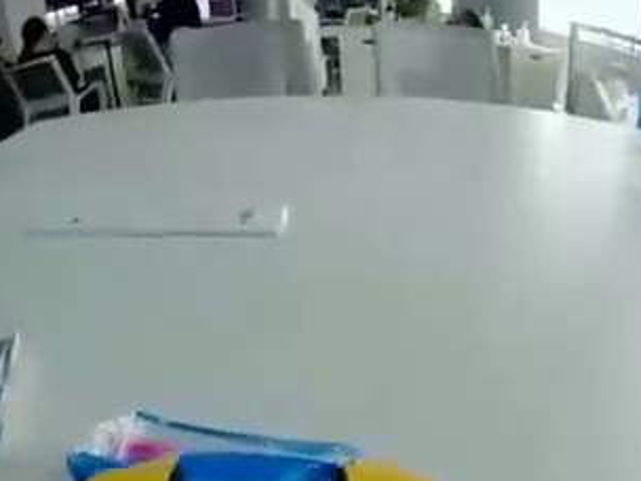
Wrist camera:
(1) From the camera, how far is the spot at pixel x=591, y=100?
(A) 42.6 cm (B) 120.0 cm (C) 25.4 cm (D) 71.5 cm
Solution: B
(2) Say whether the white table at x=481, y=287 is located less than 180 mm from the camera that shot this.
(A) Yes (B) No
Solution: B
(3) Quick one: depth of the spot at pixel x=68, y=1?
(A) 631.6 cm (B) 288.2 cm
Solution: B
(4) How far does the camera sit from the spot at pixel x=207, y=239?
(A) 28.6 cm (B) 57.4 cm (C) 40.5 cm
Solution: C
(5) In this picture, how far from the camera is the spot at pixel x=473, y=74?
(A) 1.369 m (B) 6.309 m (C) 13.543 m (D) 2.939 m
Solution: A
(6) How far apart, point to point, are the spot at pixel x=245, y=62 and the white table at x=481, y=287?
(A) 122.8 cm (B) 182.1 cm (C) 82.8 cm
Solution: A
